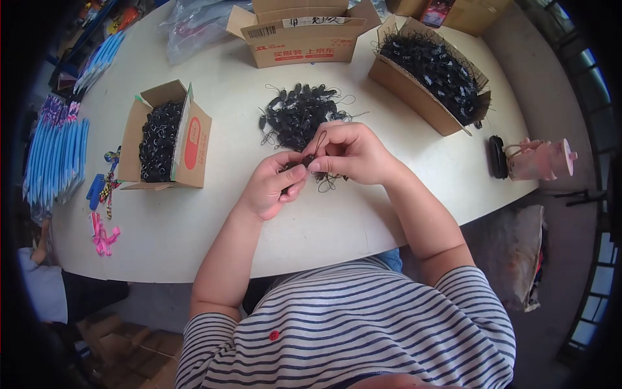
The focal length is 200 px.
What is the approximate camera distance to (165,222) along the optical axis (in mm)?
332

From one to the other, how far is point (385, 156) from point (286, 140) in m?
0.183

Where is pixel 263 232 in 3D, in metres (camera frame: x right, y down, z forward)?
(-0.099, 0.064, 0.341)

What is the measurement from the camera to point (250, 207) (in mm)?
262

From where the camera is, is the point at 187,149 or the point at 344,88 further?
the point at 344,88

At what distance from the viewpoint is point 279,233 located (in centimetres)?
34.2

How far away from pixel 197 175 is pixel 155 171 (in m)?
0.086

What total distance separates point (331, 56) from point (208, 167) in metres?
0.332

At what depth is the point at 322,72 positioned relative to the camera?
357 millimetres

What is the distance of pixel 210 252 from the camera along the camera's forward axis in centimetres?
27.5

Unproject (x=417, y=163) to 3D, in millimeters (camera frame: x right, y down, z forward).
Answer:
(191, -65, 354)

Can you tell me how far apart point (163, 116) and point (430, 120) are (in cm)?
49.6

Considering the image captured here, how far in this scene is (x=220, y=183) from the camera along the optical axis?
343mm

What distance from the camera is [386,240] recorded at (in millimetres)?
347

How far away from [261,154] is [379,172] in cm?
21.4

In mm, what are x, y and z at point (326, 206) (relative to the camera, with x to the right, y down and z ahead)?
(13, 18, 347)

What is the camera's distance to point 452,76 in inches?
9.55

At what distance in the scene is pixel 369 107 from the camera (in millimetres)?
352

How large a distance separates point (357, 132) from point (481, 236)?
62.9cm

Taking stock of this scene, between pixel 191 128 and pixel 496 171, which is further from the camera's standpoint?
pixel 496 171
